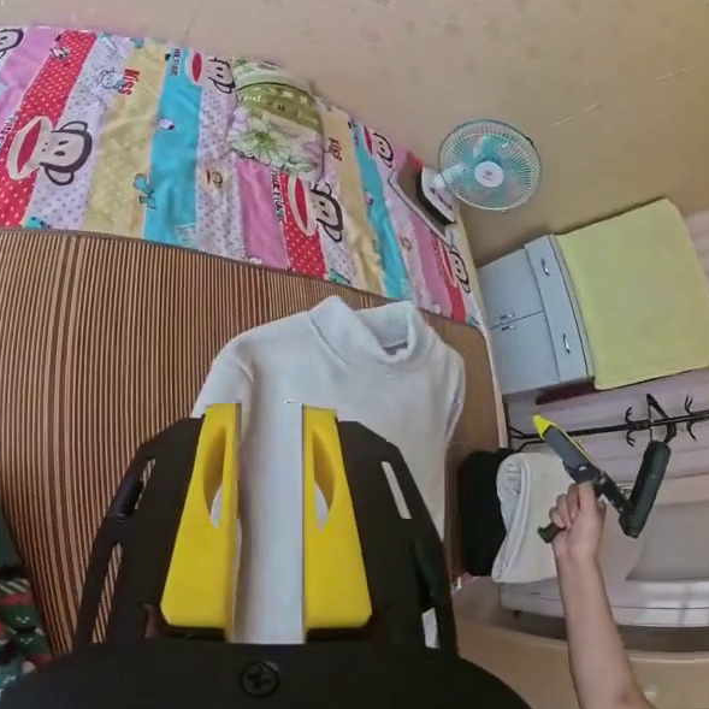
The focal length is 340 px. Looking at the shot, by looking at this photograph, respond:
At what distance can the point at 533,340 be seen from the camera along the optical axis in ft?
7.292

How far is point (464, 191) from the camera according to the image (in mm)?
1330

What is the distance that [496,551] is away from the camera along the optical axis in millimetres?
902

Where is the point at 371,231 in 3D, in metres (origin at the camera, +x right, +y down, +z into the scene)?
(0.063, -0.391, 1.074)

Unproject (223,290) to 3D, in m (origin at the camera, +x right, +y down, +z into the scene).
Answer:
(-0.257, -0.135, 0.646)

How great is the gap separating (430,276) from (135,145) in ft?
3.281

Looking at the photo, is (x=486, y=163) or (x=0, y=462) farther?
(x=486, y=163)

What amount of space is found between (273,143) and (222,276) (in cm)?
49.0

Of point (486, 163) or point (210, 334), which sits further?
point (486, 163)

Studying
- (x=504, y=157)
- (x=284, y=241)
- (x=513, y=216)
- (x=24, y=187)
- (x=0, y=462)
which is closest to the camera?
(x=0, y=462)

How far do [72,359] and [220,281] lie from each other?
329mm

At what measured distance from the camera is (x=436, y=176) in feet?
4.715

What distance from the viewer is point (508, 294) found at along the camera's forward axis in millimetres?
2379

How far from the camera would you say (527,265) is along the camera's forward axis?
2.285 m

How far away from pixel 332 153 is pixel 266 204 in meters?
0.427

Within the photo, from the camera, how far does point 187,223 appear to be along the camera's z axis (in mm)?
630

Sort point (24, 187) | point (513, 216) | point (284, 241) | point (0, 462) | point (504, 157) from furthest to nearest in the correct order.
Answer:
point (513, 216), point (504, 157), point (284, 241), point (24, 187), point (0, 462)

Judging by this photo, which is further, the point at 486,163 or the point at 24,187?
the point at 486,163

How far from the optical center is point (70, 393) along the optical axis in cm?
38.9

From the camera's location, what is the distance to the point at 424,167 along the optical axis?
151.7 centimetres

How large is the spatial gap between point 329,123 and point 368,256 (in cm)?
57.3

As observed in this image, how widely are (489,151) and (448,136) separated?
15.8 cm

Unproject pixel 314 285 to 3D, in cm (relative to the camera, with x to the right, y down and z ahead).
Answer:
(-9.3, -16.9, 82.9)
